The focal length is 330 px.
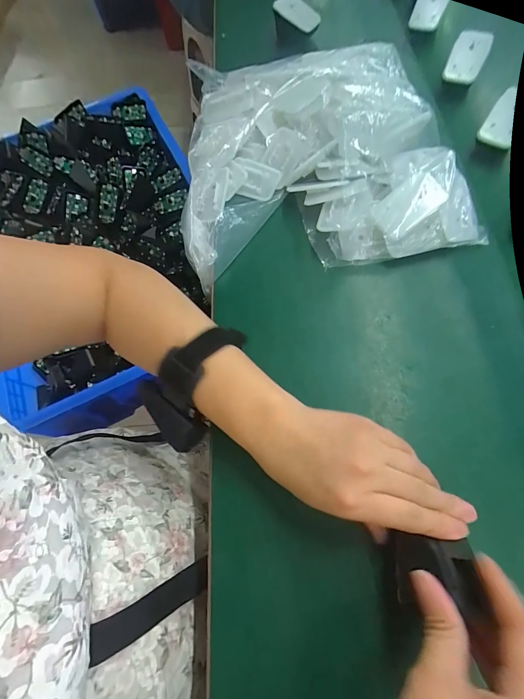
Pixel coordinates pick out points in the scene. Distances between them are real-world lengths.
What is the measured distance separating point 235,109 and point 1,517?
0.44 metres

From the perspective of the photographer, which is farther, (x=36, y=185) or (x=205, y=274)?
(x=36, y=185)

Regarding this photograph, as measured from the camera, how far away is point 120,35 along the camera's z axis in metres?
1.36

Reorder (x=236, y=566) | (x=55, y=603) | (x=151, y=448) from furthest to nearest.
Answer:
(x=151, y=448) > (x=236, y=566) > (x=55, y=603)

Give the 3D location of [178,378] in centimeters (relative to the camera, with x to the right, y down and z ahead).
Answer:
(-6.5, 2.3, 25.5)

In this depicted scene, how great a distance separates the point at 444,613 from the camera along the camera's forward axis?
0.18 meters

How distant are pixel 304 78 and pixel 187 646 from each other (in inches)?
22.78

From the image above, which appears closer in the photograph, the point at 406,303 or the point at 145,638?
the point at 145,638

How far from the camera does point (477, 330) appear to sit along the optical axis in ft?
0.98

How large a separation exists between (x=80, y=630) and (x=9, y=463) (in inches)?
3.91

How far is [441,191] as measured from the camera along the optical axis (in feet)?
1.01

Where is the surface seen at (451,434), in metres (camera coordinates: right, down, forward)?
(0.160, 0.072, 0.275)

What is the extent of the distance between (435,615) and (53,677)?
200 mm

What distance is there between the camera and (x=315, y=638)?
0.22 metres

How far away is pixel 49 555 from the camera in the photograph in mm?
167

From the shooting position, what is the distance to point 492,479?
10.33 inches

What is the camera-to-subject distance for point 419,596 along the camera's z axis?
19.2 centimetres

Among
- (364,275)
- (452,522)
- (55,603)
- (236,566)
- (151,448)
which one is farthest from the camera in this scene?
(151,448)

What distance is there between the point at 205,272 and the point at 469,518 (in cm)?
30.9

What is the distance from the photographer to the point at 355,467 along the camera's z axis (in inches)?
7.93

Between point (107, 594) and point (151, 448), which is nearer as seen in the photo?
point (107, 594)

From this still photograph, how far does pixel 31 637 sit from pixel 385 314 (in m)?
0.32

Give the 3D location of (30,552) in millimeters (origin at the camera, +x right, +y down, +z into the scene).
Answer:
(-112, 98, 158)
